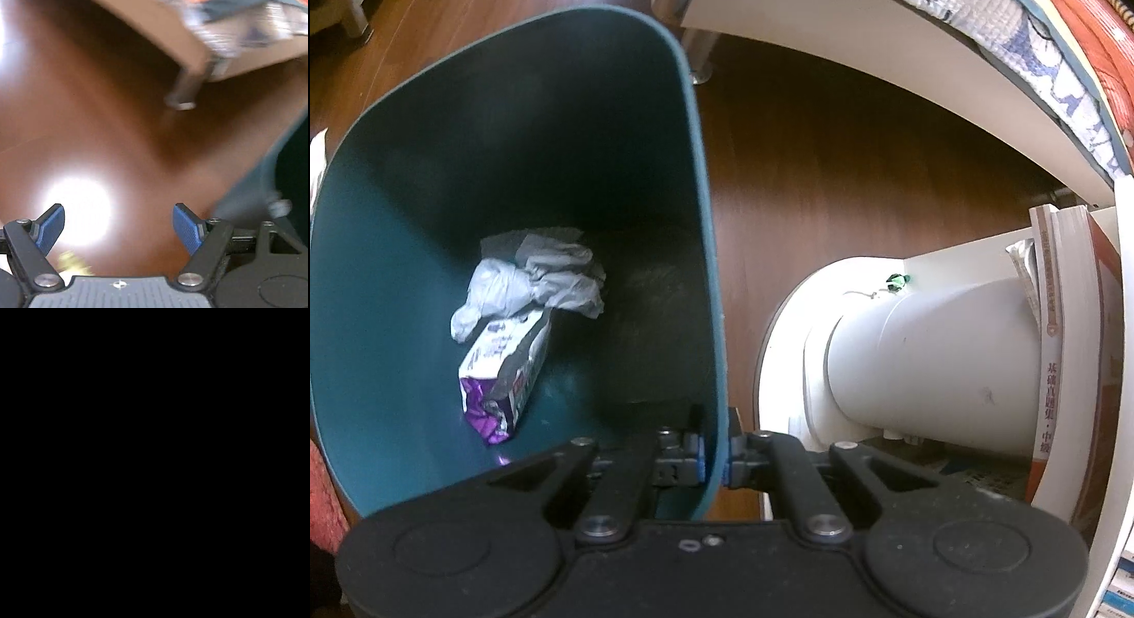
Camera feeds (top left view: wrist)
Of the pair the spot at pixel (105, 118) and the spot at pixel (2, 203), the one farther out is the spot at pixel (105, 118).
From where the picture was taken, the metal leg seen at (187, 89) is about 58.6 centimetres away.
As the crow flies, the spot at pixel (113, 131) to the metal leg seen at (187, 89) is 21.6 centimetres.
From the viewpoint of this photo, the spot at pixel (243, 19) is 34.6 centimetres away.
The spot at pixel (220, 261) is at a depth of 7.3 centimetres.
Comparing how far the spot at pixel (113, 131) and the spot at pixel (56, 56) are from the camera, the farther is the spot at pixel (56, 56).
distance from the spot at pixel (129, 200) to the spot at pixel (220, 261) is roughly 37.2 centimetres
